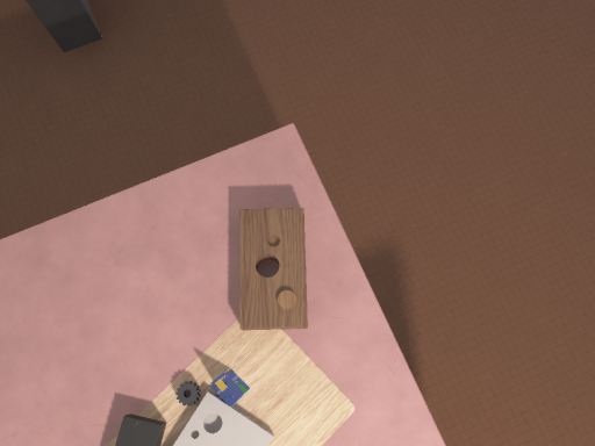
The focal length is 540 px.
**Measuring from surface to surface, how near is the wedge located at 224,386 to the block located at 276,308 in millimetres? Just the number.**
61

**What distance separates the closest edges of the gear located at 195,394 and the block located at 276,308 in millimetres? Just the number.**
109

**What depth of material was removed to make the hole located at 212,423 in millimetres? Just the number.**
16

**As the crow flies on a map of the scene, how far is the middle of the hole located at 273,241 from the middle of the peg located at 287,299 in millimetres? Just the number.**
98

